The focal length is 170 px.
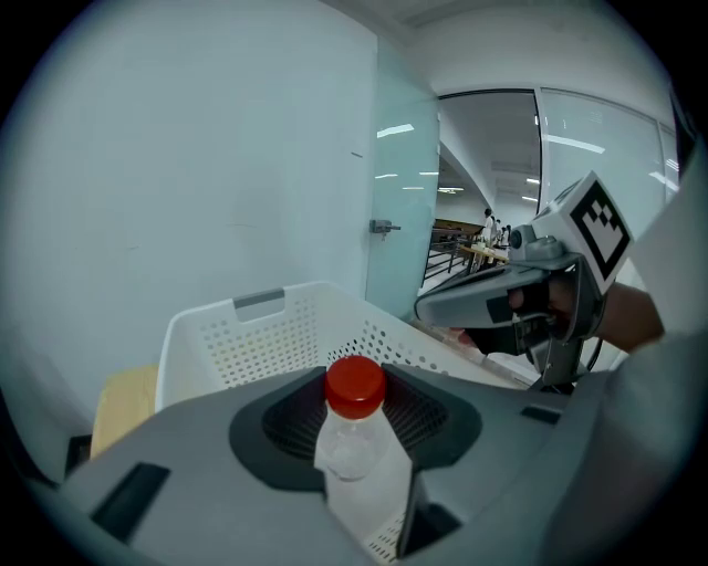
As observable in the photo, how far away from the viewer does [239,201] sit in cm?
54.1

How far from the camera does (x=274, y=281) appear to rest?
0.75 m

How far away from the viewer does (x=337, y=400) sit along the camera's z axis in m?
0.08

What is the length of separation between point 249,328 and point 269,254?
21.61 inches

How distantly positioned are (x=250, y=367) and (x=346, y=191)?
90.2 cm

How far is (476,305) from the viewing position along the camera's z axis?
105 mm

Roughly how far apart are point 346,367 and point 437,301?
87 mm

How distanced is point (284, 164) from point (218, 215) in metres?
0.35

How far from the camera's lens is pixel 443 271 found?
133.21 inches

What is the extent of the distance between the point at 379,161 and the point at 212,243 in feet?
3.14

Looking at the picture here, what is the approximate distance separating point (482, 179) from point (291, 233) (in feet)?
16.11

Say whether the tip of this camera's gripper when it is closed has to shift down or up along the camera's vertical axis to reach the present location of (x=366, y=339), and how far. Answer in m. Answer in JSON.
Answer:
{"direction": "down", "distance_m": 0.036}

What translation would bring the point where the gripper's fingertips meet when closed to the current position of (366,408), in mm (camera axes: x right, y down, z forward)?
(-1, 13, -34)

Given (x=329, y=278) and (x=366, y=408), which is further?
(x=329, y=278)

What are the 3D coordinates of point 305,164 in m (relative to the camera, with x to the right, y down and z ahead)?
(-0.221, -0.550, 0.658)

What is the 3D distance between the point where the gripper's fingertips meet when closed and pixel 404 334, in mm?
112

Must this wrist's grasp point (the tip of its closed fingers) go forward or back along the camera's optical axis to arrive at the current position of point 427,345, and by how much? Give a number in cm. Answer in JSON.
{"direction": "forward", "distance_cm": 7.3}

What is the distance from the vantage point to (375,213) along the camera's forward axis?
95.6 cm

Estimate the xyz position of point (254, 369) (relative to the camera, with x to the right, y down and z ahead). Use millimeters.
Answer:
(-177, 155, 254)

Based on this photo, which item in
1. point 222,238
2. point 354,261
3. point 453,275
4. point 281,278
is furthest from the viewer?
point 453,275

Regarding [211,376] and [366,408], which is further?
[211,376]

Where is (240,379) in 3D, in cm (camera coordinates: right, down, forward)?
(-19.9, 17.0, 23.7)

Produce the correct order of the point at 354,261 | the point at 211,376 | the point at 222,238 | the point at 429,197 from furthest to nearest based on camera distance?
the point at 429,197
the point at 354,261
the point at 222,238
the point at 211,376

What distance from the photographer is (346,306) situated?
0.28 meters

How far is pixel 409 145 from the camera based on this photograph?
95.5cm

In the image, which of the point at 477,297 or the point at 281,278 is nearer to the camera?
the point at 477,297

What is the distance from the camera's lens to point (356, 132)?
2.440ft
